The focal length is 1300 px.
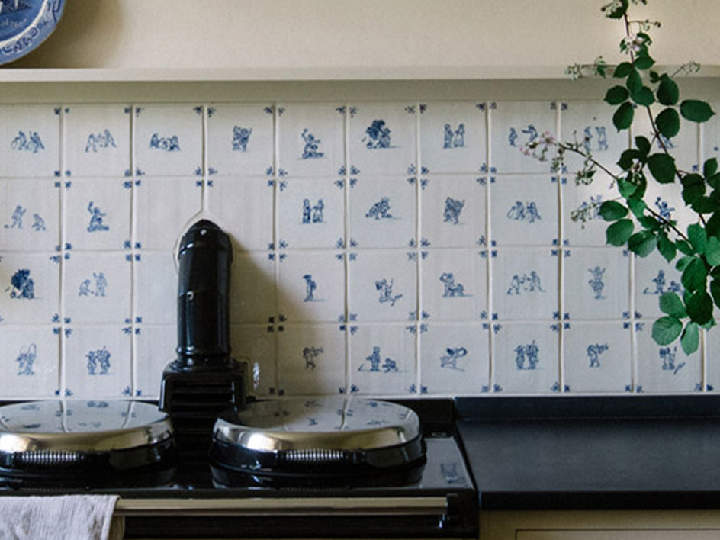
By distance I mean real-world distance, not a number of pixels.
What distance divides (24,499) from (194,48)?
0.84m

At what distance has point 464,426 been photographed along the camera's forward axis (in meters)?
2.17

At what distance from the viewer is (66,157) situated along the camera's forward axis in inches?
85.8

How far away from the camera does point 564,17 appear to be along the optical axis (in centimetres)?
218

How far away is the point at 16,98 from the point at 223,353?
56 cm

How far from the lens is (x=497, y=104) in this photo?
86.2 inches

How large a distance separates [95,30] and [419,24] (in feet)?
1.77

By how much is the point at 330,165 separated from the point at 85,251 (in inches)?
17.2

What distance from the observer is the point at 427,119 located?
7.17ft

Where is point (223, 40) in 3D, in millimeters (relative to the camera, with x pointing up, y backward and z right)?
(382, -2169, -228)

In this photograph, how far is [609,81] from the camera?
216 centimetres

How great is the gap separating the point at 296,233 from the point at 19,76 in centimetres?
52

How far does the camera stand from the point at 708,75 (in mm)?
2050

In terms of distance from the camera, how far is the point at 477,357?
7.23 feet

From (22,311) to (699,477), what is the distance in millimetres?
1123

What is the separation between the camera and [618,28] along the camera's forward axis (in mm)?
2166

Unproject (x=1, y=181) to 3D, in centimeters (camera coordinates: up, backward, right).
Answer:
(15, -218, -60)

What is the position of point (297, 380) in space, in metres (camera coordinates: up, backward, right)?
(-0.19, -2.21, -0.11)
